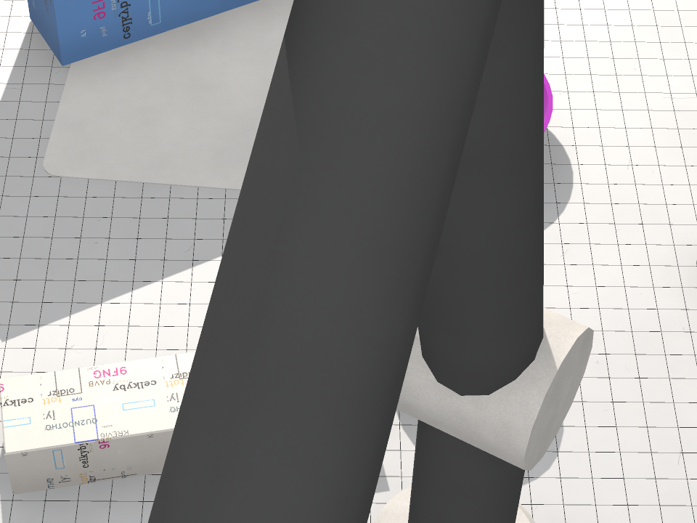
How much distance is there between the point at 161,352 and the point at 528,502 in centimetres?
21.9

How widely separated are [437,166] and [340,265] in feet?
0.116

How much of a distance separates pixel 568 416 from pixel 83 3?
0.406m

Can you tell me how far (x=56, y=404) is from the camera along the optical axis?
847mm

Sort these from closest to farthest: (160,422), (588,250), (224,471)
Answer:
(224,471) < (160,422) < (588,250)

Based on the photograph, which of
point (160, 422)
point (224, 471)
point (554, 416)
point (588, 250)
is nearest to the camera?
point (224, 471)

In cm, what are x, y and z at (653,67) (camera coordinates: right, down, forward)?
(20.0, -12.7, 108.9)

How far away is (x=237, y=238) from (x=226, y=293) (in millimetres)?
14

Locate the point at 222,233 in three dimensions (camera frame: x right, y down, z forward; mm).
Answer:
(-75, -17, 979)

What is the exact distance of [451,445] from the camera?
0.699 metres

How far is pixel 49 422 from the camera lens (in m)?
0.839

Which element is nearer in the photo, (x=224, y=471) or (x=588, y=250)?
(x=224, y=471)

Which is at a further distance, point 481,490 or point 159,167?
point 159,167

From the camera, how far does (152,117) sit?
1.043 metres

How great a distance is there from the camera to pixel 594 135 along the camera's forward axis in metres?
1.044

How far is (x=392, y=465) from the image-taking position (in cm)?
87.1

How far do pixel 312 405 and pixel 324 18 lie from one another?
3.59 inches

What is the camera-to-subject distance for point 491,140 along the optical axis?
50.2 centimetres

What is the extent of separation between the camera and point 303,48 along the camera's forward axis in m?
0.390

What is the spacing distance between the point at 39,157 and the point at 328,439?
0.681 m

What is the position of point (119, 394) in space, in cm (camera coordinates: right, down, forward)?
(-11.8, 6.9, 85.2)

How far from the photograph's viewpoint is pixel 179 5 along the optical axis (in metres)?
1.088

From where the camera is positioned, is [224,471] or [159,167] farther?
[159,167]
